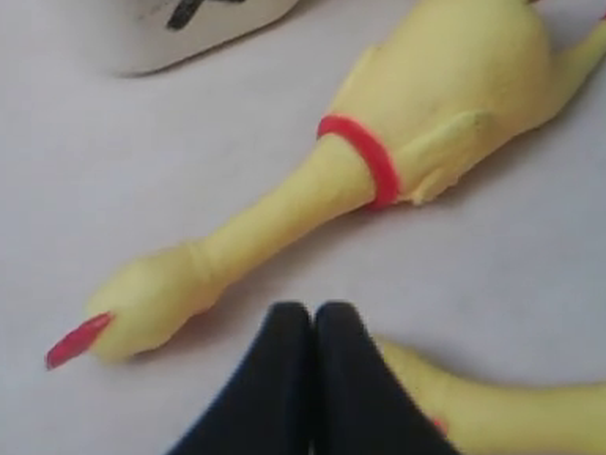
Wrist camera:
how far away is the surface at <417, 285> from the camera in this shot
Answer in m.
0.38 m
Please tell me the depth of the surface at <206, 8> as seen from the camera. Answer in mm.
433 mm
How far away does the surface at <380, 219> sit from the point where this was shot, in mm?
397 mm
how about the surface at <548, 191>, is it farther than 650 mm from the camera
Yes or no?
No
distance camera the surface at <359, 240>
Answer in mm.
392 mm
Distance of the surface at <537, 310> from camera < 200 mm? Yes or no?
No
